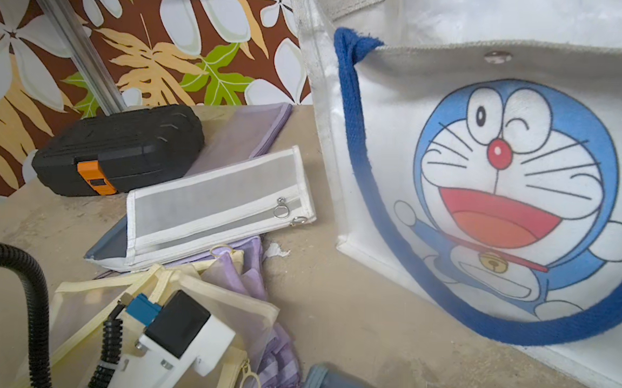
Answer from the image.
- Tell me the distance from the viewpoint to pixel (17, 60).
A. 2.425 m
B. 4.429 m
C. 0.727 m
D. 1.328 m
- C. 0.727 m
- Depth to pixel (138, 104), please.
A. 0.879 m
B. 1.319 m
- A. 0.879 m
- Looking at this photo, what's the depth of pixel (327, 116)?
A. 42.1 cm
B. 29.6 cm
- B. 29.6 cm
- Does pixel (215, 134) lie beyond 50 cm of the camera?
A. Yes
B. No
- A. Yes
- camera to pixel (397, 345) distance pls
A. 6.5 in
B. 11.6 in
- B. 11.6 in
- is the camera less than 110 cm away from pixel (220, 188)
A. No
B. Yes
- B. Yes
